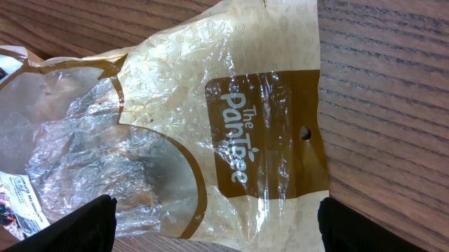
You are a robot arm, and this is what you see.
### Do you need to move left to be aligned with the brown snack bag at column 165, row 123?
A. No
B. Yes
B

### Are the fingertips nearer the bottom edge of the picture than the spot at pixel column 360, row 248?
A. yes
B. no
B

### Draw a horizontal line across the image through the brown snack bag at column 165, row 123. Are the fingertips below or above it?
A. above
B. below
B

